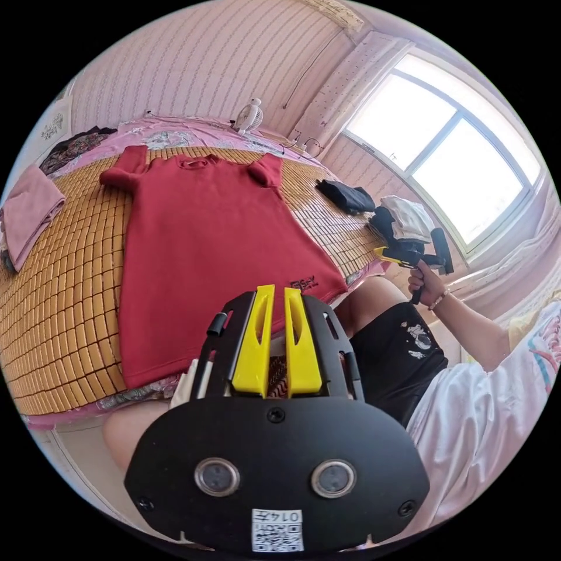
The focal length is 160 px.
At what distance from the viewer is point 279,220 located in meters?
0.447

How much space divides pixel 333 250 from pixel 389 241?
426mm

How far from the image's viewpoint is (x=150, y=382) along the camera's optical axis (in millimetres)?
156

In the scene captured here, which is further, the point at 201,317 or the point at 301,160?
the point at 301,160

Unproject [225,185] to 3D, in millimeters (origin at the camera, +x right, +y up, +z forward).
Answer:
(-183, 314, 442)

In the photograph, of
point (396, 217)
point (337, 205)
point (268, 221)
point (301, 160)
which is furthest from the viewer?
point (301, 160)

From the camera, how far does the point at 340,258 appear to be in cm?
50.4

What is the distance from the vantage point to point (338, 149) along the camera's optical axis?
1.438 metres

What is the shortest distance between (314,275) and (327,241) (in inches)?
7.54

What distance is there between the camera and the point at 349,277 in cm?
49.4

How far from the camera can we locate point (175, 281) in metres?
0.239

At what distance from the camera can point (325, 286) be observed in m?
0.396

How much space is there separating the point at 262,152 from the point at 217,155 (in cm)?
34.1

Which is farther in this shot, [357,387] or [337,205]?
[337,205]

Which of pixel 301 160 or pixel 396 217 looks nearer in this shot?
pixel 396 217

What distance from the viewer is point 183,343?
203mm

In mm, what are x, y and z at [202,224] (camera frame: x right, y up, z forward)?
(-178, 134, 323)

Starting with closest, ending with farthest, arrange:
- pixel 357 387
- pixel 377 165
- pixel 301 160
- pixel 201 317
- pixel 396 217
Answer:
pixel 357 387 → pixel 201 317 → pixel 396 217 → pixel 301 160 → pixel 377 165

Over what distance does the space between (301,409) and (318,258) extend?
0.414 meters

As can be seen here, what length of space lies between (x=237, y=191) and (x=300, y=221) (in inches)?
8.69

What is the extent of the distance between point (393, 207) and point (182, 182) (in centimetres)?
85.4

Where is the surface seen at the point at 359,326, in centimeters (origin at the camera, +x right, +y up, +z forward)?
(19.4, -10.4, 38.5)

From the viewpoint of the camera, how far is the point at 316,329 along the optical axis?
86mm
